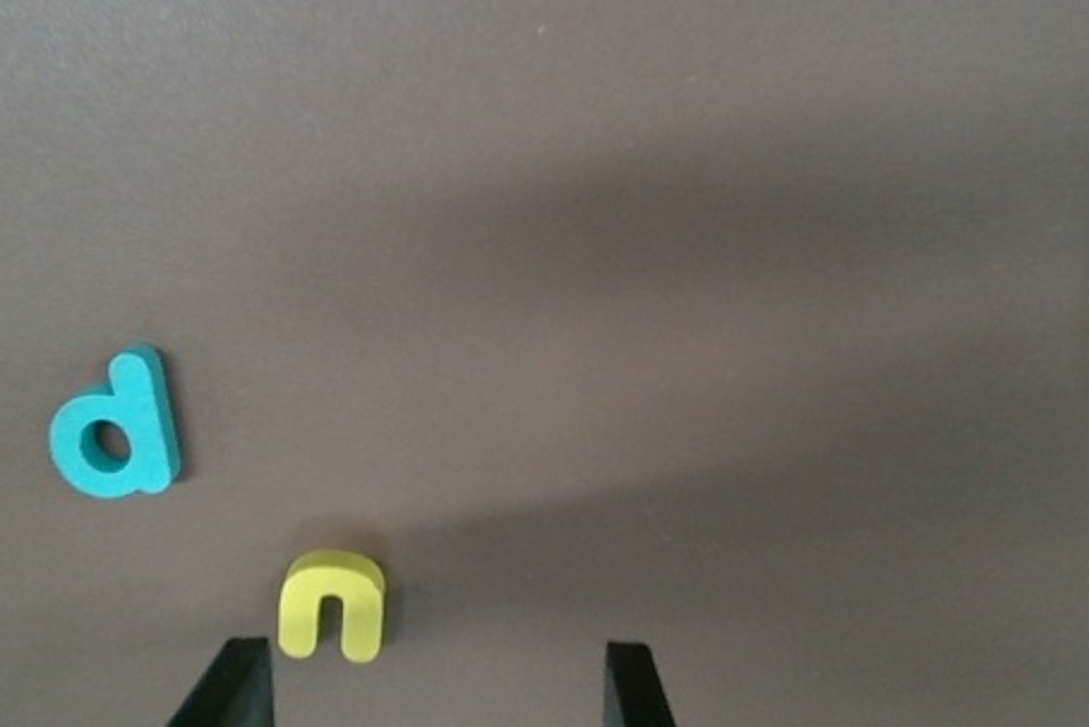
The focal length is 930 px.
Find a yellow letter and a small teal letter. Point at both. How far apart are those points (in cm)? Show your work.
Yellow letter: at (325, 574), depth ≈ 20.6 cm
Small teal letter: at (133, 401), depth ≈ 19.0 cm
Difference in the image plane ≈ 5.4 cm
Depth difference = 20.6 − 19.0 = 1.6 cm
Straight-line distance = √(difference in the image plane² + depth difference²) = √(5.4² + 1.6²) = 5.6 cm
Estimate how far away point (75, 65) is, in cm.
18.1
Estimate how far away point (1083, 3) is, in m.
0.183
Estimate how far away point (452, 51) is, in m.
0.183
